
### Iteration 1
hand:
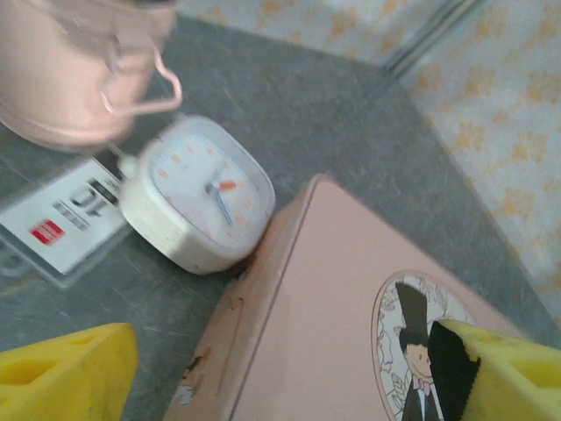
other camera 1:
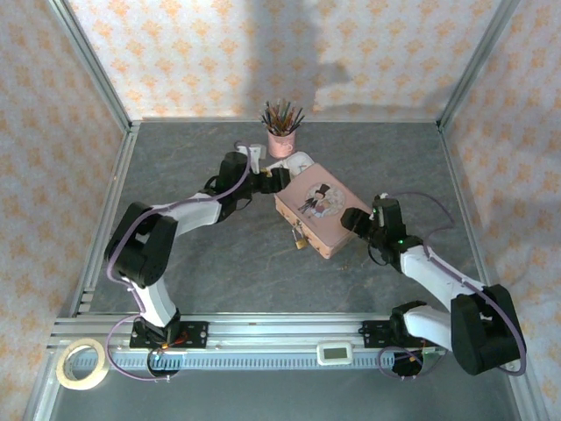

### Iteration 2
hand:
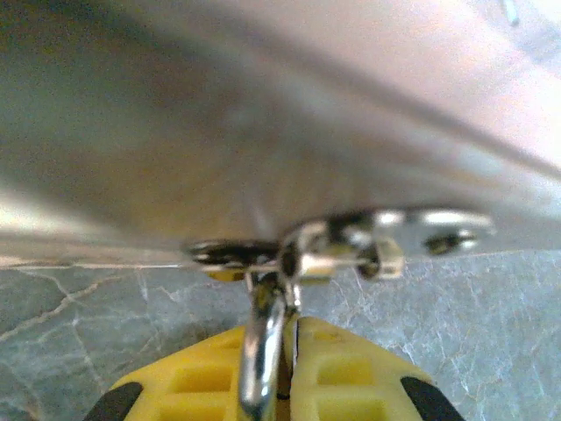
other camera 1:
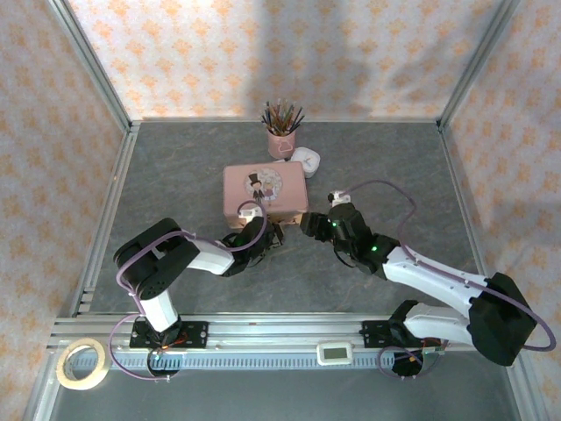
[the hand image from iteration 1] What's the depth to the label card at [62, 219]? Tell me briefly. About 192mm.
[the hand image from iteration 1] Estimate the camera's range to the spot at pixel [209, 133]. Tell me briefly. 243mm, roughly.
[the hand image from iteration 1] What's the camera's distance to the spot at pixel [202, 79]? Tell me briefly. About 335mm from the camera.
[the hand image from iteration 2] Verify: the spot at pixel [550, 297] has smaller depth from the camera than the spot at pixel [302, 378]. No
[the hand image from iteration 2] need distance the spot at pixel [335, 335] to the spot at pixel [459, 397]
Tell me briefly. About 120mm.
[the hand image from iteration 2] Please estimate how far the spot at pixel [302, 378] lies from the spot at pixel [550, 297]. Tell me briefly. Roughly 274mm in a straight line.
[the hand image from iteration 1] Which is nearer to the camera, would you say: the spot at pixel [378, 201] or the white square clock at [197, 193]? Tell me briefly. That would be the white square clock at [197, 193].
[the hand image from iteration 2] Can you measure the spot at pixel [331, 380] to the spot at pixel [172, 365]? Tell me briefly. Somewhere around 33mm.
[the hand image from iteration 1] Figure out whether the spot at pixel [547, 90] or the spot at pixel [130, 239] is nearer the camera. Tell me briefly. It looks like the spot at pixel [130, 239] is nearer.
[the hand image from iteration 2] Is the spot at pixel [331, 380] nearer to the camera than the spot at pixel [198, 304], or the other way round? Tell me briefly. The spot at pixel [331, 380] is closer.
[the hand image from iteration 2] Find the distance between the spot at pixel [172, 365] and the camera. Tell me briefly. Close to 69mm.
